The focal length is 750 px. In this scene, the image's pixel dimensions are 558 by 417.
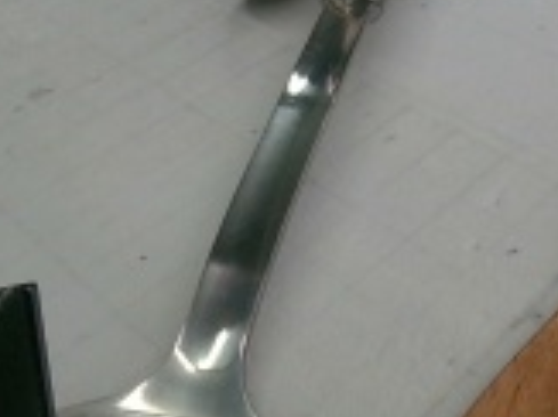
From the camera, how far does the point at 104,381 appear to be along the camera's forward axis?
0.598ft

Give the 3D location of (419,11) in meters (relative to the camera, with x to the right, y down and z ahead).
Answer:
(0.055, -0.076, 0.295)

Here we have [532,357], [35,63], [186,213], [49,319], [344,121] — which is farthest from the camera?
[35,63]

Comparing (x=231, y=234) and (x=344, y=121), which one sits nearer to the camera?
(x=231, y=234)

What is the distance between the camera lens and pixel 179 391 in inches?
6.96

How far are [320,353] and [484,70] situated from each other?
5.24 inches

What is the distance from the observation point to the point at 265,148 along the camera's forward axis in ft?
0.737

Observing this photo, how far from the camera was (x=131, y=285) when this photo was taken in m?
0.205

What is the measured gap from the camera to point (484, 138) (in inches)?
9.30

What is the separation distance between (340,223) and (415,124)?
5.1cm

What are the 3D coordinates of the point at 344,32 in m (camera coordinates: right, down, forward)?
(0.022, -0.057, 0.247)

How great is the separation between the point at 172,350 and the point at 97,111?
0.112 meters

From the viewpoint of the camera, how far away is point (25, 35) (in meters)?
0.307

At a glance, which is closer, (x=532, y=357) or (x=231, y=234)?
(x=532, y=357)

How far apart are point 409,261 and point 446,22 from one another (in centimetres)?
12.5

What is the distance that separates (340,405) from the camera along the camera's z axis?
0.560 ft

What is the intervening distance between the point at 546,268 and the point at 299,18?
15.1 centimetres

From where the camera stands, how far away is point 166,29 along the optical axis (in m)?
0.301

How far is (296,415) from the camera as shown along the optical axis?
6.69 inches

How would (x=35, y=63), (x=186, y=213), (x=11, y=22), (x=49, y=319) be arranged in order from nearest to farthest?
(x=49, y=319) → (x=186, y=213) → (x=35, y=63) → (x=11, y=22)

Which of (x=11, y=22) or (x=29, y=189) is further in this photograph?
(x=11, y=22)

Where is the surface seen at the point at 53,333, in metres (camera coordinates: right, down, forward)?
(-0.058, 0.033, 0.195)

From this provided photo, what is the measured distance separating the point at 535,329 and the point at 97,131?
0.513ft
